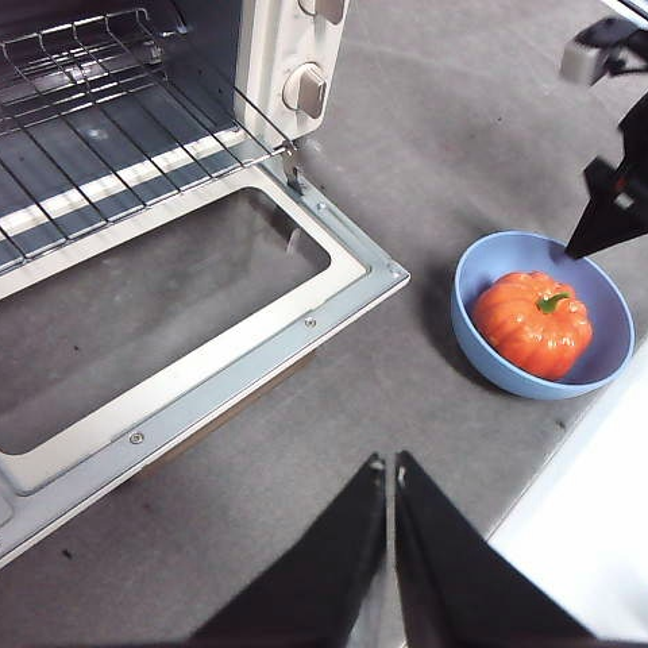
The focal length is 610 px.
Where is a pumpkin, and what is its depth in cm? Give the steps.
Position in the image: (533, 321)
Opposite edges: (486, 288), (582, 352)
Apparent size = sqrt((582 - 486)**2 + (352 - 288)**2) = 115 px
True size ~ 8.3 cm
Distance = focal length * true size / apparent size = 610 * 8.3 / 115 = 44.0 cm
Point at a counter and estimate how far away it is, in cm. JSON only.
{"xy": [394, 122], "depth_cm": 59.4}
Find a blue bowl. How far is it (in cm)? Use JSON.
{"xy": [482, 278], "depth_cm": 47.6}
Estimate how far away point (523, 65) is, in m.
0.72
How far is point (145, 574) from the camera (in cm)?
32.2
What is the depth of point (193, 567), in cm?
33.0
